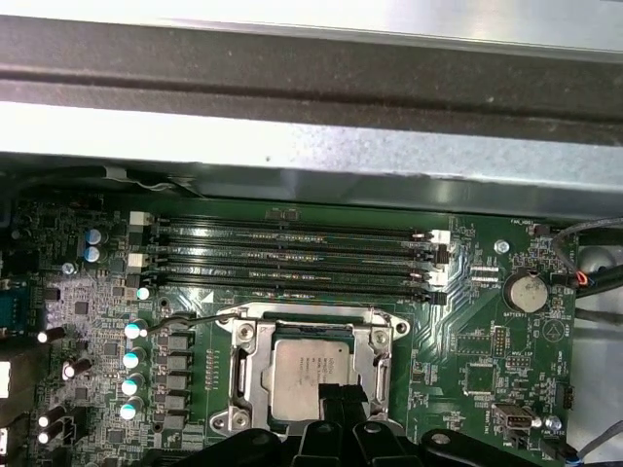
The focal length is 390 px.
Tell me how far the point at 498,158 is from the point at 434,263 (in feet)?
0.468

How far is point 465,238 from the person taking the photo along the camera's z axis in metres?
0.207

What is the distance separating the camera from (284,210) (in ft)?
0.665

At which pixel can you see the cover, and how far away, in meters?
(253,369), 0.196 meters

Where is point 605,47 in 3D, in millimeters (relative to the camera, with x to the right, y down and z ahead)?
(173, -113, 224)

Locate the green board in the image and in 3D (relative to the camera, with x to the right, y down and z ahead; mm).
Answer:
(467, 341), at (85, 56, 207)

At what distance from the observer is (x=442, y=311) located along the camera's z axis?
20.7 cm

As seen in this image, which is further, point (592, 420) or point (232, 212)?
point (592, 420)

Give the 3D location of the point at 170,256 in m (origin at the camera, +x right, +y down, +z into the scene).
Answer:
(-0.072, 0.009, 0.199)

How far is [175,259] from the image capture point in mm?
200

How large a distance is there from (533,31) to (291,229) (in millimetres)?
185

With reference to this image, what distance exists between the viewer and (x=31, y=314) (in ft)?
0.656

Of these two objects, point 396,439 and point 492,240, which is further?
point 492,240

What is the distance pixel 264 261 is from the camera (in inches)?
7.97

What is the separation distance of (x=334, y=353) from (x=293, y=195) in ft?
0.272

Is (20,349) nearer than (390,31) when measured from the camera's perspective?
Yes

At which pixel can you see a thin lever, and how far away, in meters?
(190,319), 0.200 meters

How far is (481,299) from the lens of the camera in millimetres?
208

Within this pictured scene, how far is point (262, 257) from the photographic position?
20.2 centimetres

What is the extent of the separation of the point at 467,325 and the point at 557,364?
0.181 ft
